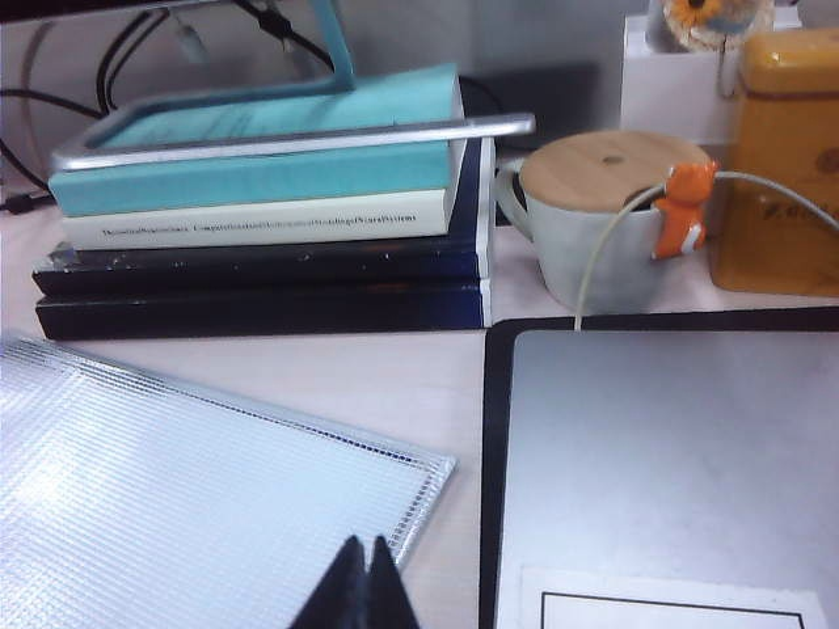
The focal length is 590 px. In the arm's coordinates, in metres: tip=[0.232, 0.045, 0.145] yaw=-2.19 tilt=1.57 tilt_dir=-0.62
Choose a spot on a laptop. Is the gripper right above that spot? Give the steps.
Laptop: pixel (656, 457)
Going straight down, the gripper lands: below the picture
Offset right in the picture: about 0.083 m
Offset up in the picture: about 0.108 m
Picture right, in the arm's axes = (cos(yaw), sin(yaw)) = (cos(-2.19), sin(-2.19)) = (-0.580, -0.814)
Picture up, in the arm's axes = (-sin(yaw), cos(yaw)) = (0.814, -0.580)
Move = offset right * picture right + offset up * picture up = 0.083 * (-0.580, -0.814) + 0.108 * (0.814, -0.580) = (0.040, -0.130) m
New position = tip + move = (0.232, 0.045) + (0.040, -0.130) = (0.272, -0.085) m
Distance to move = sqrt(0.040^2 + (-0.130)^2) = 0.136 m
Lined up (within 0.02 m)? 0.136 >= 0.02, so no
